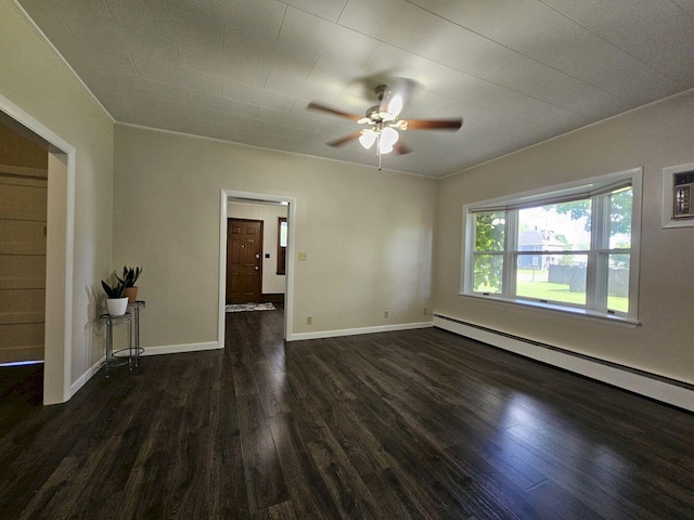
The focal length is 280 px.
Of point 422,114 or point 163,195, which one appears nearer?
point 422,114

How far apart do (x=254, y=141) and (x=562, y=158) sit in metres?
3.76

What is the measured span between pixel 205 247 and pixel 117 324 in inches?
50.2

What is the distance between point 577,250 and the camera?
3.37 m

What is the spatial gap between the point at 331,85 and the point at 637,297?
347cm

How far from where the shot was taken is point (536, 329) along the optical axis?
3.56 metres

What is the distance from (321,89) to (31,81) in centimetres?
197

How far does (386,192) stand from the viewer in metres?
4.70

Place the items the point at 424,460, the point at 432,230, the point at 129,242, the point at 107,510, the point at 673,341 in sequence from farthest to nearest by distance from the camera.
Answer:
the point at 432,230 > the point at 129,242 > the point at 673,341 > the point at 424,460 > the point at 107,510

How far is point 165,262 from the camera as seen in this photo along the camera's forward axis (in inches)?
134

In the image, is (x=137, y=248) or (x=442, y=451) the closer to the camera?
(x=442, y=451)

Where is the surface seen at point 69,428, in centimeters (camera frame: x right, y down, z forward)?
(-194, 118, 195)

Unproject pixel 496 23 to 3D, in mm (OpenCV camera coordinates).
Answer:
(907, -1442, 1695)

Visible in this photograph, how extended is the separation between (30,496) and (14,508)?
0.07 meters

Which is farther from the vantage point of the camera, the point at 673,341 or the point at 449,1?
the point at 673,341

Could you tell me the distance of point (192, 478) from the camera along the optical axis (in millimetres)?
1550

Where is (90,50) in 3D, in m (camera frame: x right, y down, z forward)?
(-1.86, -1.52, 2.02)

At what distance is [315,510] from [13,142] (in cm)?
427

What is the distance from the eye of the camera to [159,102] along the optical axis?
8.93ft

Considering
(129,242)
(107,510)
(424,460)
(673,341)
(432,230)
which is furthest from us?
(432,230)

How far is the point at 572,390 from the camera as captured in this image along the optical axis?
2.73 meters

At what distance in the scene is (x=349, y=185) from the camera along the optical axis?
4422 millimetres

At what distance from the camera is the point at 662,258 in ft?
8.30
